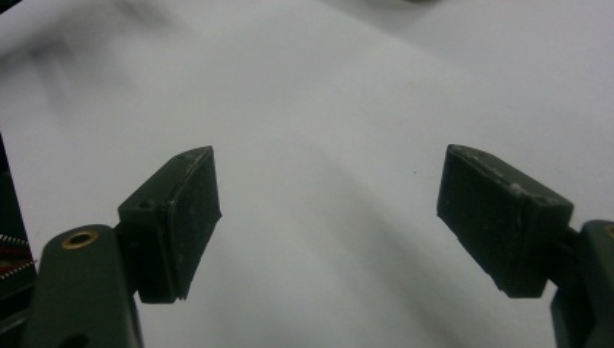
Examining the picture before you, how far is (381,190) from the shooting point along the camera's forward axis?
0.502ft

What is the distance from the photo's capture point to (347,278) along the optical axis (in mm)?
136

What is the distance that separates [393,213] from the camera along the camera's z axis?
14.5 centimetres

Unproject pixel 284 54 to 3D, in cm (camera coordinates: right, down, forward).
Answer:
(-1.6, -8.5, 22.6)

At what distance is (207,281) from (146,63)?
205mm

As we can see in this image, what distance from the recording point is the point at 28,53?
0.331 m

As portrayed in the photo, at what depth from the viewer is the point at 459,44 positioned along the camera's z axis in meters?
0.189

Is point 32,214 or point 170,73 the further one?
point 170,73

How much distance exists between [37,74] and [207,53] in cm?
18.7

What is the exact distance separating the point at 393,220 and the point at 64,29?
401 mm

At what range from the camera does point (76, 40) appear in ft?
1.052

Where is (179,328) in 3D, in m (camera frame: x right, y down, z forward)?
(-0.058, 0.071, 0.143)

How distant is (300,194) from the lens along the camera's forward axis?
164mm

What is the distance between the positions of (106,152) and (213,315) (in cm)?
14.7

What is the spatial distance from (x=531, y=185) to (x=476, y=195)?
13 mm

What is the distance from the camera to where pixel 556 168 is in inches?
5.38

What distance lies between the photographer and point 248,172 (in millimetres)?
180

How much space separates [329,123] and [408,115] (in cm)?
4.3

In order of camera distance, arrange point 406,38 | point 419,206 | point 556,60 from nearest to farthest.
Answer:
point 419,206 → point 556,60 → point 406,38

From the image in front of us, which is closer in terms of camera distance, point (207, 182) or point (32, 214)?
point (207, 182)

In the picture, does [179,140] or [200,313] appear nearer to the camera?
[200,313]

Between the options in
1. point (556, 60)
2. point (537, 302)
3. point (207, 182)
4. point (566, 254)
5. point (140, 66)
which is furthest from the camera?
point (140, 66)

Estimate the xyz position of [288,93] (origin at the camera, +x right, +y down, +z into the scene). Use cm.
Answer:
(-1.2, -5.2, 20.4)
